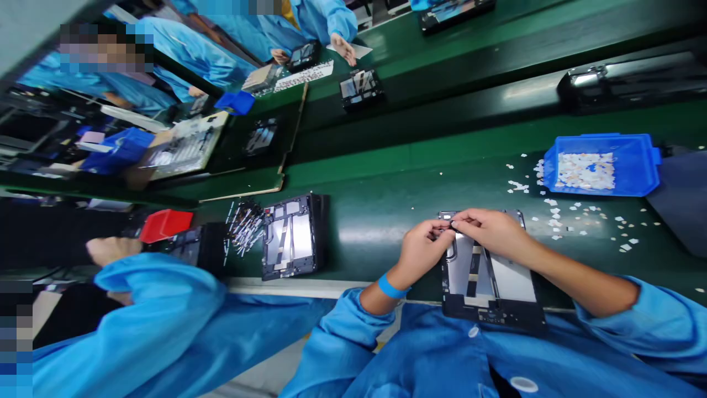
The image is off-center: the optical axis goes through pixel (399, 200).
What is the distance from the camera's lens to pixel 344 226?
1.521 feet

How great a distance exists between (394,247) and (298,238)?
23.6 cm

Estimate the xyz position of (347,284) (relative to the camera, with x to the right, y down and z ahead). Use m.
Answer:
(-0.125, 0.270, 0.423)

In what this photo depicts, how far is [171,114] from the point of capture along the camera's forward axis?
1114 mm

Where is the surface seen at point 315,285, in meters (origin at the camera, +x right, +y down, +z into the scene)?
(-0.213, 0.287, 0.442)

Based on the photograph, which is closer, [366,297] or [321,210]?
[366,297]

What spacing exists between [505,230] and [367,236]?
0.979ft

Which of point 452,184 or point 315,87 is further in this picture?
point 315,87

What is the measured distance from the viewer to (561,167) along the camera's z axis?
0.36 meters

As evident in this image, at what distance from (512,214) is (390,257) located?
0.28 metres

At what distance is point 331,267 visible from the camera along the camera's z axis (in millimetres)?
434

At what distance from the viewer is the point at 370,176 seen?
50.4 cm

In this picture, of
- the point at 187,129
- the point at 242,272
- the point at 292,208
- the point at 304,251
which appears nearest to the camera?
the point at 304,251

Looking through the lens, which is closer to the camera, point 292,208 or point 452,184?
point 452,184

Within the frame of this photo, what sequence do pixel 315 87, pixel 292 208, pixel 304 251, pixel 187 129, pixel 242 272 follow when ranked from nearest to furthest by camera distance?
1. pixel 304 251
2. pixel 292 208
3. pixel 242 272
4. pixel 315 87
5. pixel 187 129

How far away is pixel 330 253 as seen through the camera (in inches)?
17.37

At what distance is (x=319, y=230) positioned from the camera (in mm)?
441

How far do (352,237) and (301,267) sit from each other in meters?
0.14

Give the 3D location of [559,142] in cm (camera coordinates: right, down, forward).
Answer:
(29.8, -13.9, 32.6)

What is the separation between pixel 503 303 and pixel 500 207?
22.1 cm

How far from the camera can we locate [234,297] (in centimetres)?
60.3

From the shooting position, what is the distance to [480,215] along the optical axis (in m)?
0.28

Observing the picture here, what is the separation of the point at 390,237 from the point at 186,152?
1.24m
